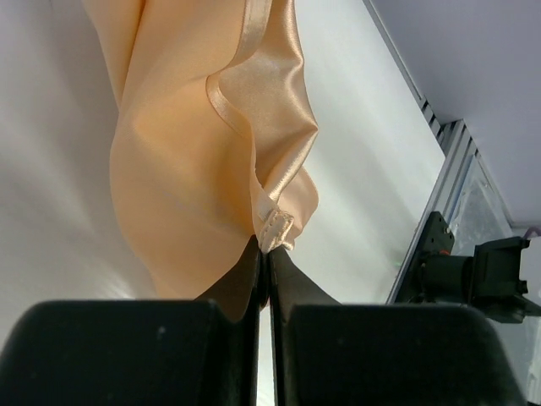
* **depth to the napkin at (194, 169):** 0.17m
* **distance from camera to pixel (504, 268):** 0.36m
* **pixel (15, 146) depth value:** 0.20m
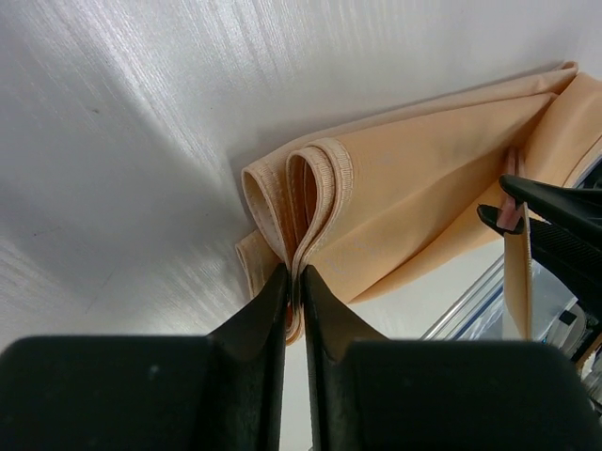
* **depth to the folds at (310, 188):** 0.14m
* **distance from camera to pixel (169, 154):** 0.11m
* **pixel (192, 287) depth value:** 0.14m
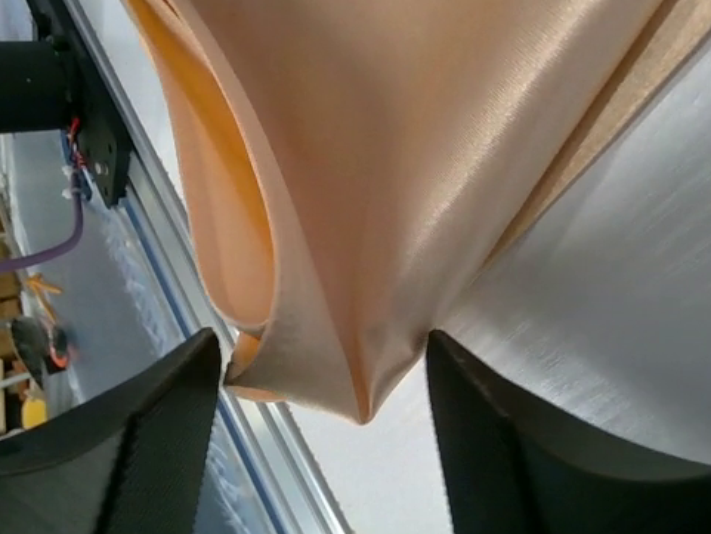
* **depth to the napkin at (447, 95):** 0.15m
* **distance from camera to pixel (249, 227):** 0.17m
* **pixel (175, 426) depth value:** 0.11m
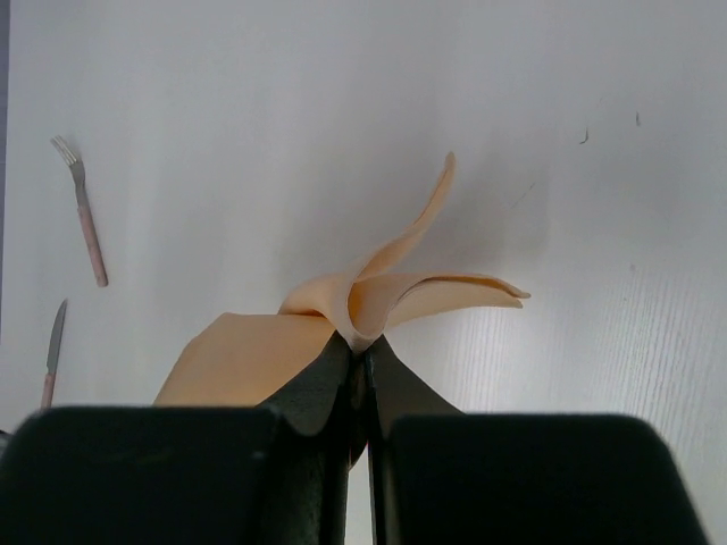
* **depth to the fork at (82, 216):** 0.62m
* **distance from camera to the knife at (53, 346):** 0.66m
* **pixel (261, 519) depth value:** 0.03m
